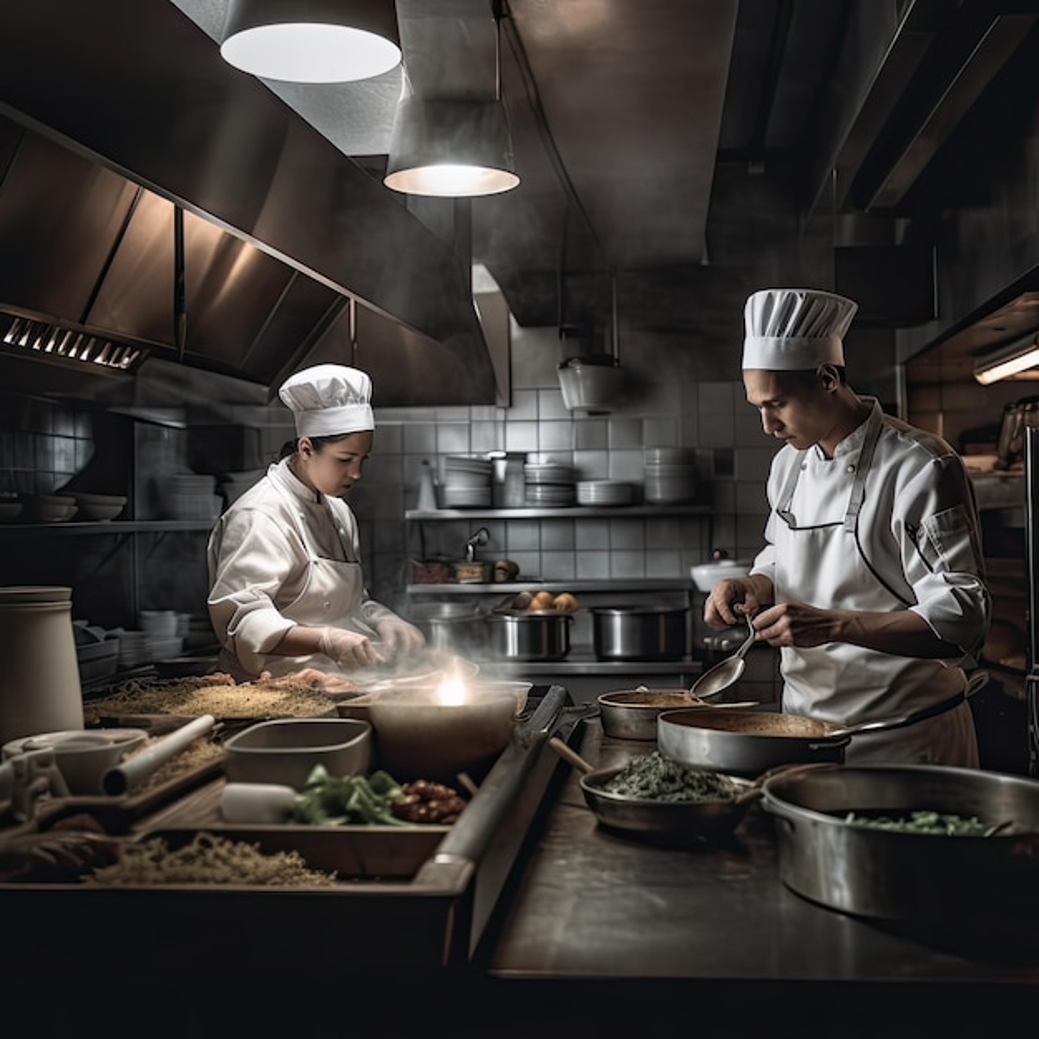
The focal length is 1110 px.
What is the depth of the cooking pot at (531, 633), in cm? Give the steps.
Endpoints: (489, 636), (570, 636)
Real size ~ 34.4 cm
Size in the image = 570 - 489 = 81 px
Distance from the camera = focal length * real size / size in the image = 1110 * 34.4 / 81 = 471.4 cm
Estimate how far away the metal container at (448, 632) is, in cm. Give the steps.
Endpoints: (410, 616), (487, 618)
Real size ~ 33.1 cm
Size in the image = sqrt((487 - 410)**2 + (618 - 616)**2) = 77 px
Distance from the camera = focal length * real size / size in the image = 1110 * 33.1 / 77 = 477.2 cm
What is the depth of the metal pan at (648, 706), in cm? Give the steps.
Endpoints: (597, 704), (757, 704)
Real size ~ 31.7 cm
Size in the image = 757 - 597 = 160 px
Distance from the camera = focal length * real size / size in the image = 1110 * 31.7 / 160 = 219.9 cm
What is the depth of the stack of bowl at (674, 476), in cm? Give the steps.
Endpoints: (670, 447), (670, 505)
Real size ~ 28.5 cm
Size in the image = 505 - 447 = 58 px
Distance from the camera = focal length * real size / size in the image = 1110 * 28.5 / 58 = 545.4 cm
